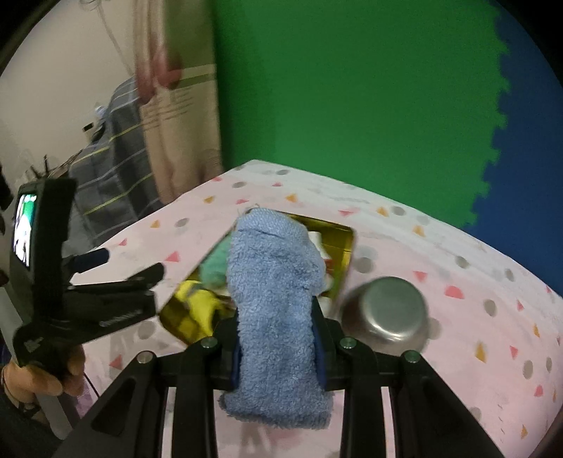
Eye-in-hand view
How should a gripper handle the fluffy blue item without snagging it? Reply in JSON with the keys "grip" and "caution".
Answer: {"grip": "pinch a thick fold of the soft fabric gently and lift slowly", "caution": "avoid catching the loose fuzzy fibres or dragging nearby things along"}
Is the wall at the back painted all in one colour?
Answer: No, it is green on one part and deep blue on another.
The upturned steel bowl @ (387,313) — depth? Roughly is fine. Spell it out.
Answer: Twenty centimetres
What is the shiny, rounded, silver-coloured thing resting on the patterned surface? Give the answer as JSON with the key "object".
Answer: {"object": "upside-down metal bowl"}
